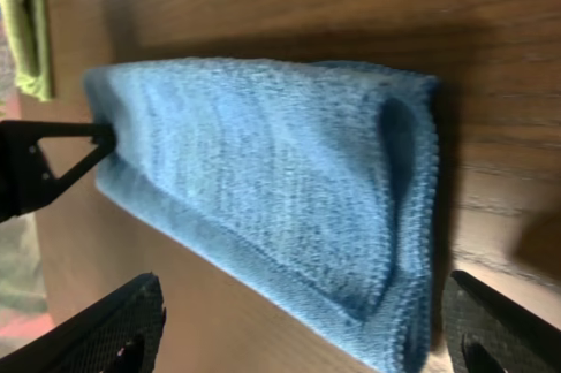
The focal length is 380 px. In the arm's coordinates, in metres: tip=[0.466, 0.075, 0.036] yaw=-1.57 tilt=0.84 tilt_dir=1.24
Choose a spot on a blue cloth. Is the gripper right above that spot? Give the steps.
Blue cloth: at (271, 165)
Where the gripper would land: (381, 258)
Offset right in the image ~ -0.058 m
Offset up in the image ~ 0.023 m
Image right, in the arm's axes = (cos(yaw), sin(yaw)) = (cos(-1.57), sin(-1.57)) = (0.001, -1.000)
Image up, in the arm's axes = (-sin(yaw), cos(yaw)) = (1.000, 0.001)
Move = offset right * image right + offset up * image up = -0.058 * (0.001, -1.000) + 0.023 * (1.000, 0.001) = (0.023, 0.058) m
New position = tip + move = (0.466, 0.075) + (0.023, 0.058) = (0.489, 0.133) m
Distance to move = sqrt(0.023**2 + 0.058**2) = 0.062 m
Lined up (within 0.02 m)? 0.062 >= 0.02, so no
